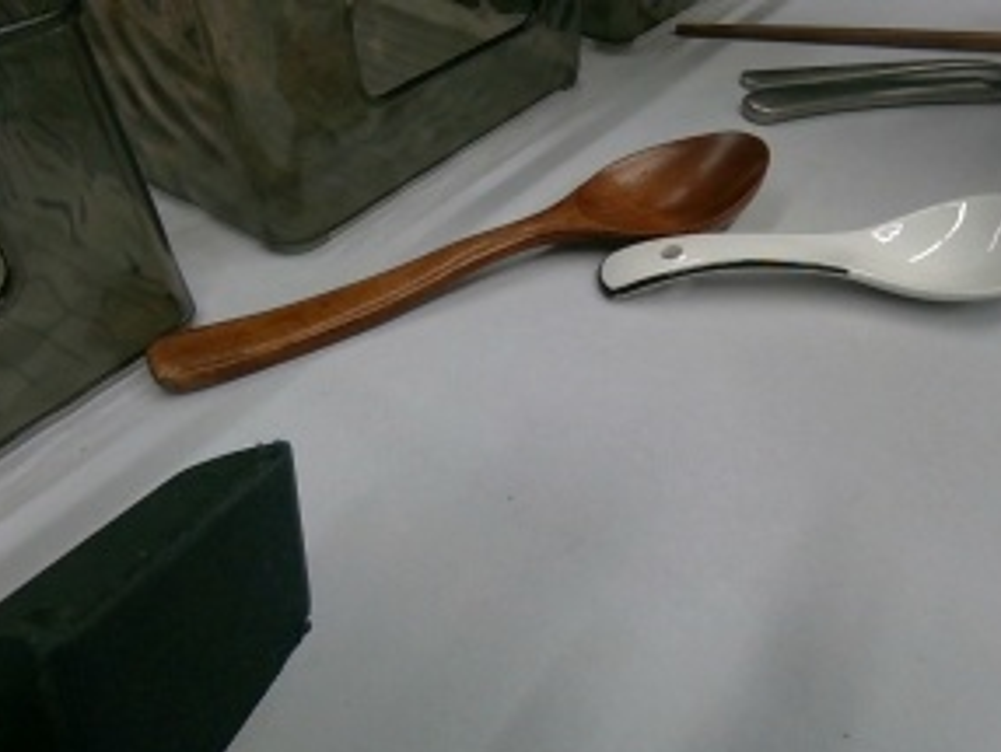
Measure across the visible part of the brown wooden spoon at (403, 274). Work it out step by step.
Physical span ≈ 17.7 cm
Edge pixels: (150, 354), (768, 161)
Apparent span = √((768 - 150)² + (354 - 161)²) = 647 px
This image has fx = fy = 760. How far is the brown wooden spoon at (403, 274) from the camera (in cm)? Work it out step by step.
Distance = focal length · physical span / apparent span = 760 · 17.7 / 647 = 20.8 cm
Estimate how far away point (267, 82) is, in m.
0.182
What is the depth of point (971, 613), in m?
0.156
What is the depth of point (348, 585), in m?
0.149
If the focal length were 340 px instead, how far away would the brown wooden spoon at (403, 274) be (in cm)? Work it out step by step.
Distance = focal length · physical span / apparent span = 340 · 17.7 / 647 = 9.3 cm
